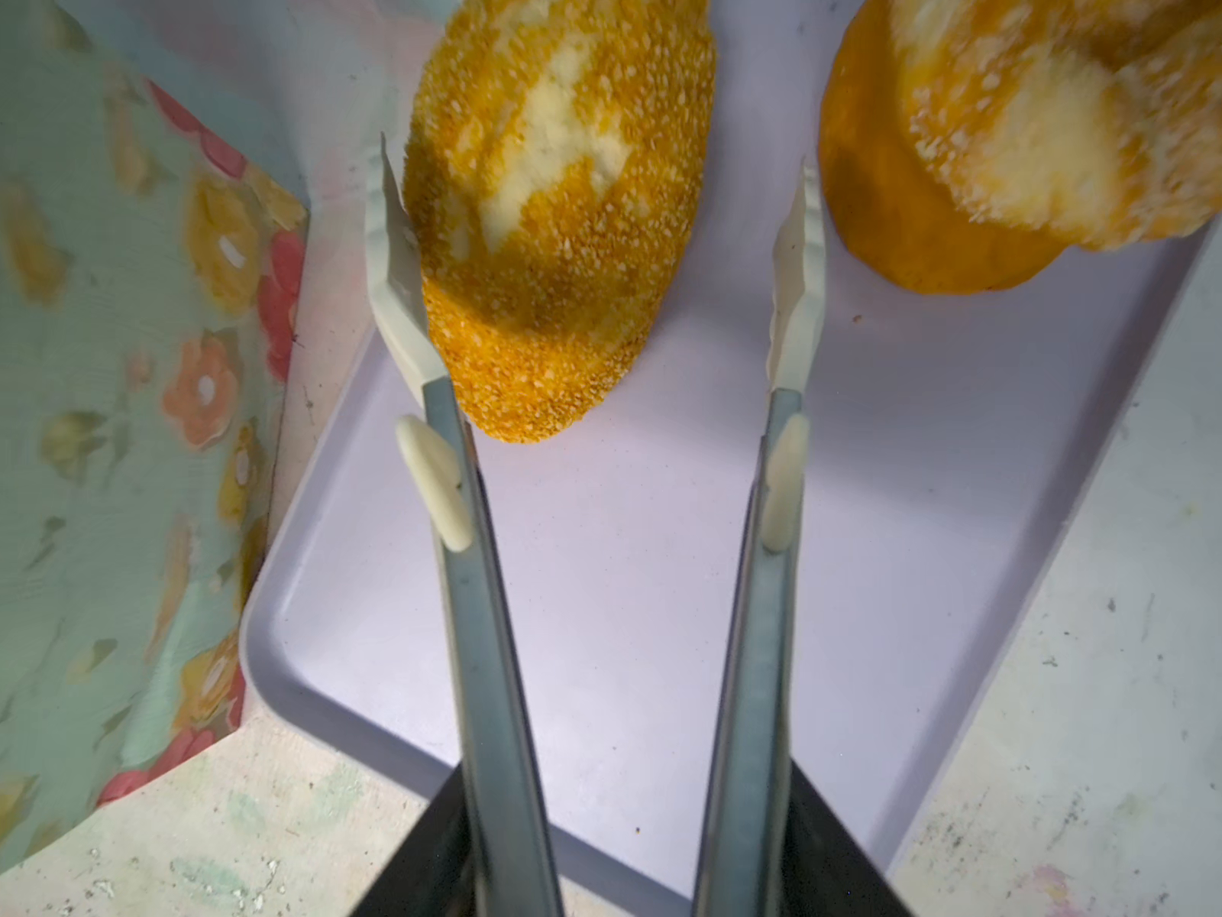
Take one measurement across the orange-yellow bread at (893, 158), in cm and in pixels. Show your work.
True span: about 9.3 cm
Edge pixels: (832, 74), (987, 289)
Span in pixels = sqrt((987 - 832)^2 + (289 - 74)^2) = 265 px
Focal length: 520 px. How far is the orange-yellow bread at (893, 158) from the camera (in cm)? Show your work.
Depth = focal length * true span / span in pixels = 520 * 9.3 / 265 = 18.2 cm
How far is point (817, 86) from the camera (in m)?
0.202
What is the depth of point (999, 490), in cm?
20.5
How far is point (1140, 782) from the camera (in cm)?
21.0
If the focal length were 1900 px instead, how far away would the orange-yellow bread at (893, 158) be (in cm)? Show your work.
Depth = focal length * true span / span in pixels = 1900 * 9.3 / 265 = 66.7 cm
